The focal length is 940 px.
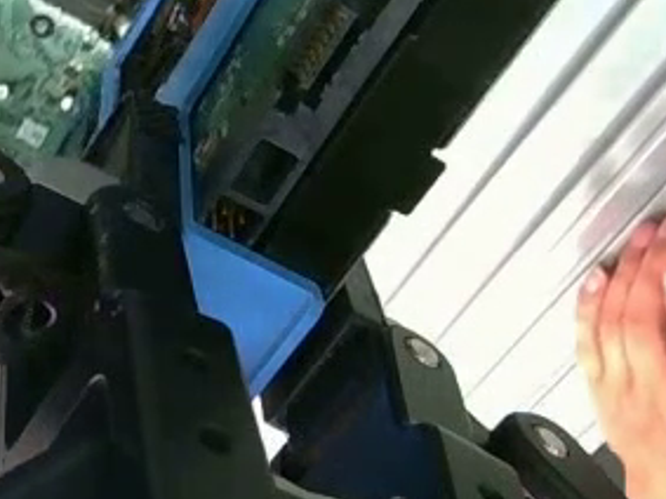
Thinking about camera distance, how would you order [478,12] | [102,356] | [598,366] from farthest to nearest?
[598,366] → [478,12] → [102,356]

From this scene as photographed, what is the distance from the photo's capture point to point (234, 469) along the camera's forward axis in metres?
0.077

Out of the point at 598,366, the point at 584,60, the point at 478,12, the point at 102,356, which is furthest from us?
the point at 598,366

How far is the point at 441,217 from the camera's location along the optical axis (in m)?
0.521

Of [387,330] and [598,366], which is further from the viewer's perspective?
[598,366]

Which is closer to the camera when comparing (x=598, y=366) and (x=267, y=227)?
(x=267, y=227)

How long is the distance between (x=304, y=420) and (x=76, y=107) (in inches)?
13.49

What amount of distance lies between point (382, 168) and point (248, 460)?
0.178 feet

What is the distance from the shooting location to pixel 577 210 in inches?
20.77

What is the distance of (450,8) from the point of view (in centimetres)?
11.4

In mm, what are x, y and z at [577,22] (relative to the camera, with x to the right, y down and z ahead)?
(115, -109, 474)

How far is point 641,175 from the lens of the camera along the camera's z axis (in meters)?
0.521

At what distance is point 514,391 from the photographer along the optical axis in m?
0.586

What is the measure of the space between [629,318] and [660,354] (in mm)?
23

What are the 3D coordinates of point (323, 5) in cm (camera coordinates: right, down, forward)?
(-0.1, -3.1, 12.0)

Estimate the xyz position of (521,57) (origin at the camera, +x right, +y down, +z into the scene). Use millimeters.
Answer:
(90, -94, 480)

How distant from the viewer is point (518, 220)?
0.526 metres

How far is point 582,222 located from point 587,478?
427 millimetres

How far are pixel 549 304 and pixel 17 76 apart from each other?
31.9 centimetres

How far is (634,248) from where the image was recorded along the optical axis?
0.526 metres

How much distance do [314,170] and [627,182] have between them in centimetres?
42.8

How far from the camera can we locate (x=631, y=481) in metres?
0.600
